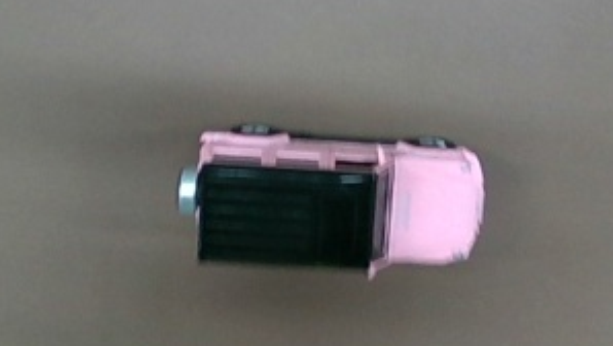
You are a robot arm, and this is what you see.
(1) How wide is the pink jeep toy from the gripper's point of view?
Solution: 2.3 in.
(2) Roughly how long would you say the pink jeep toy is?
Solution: 5.1 in.
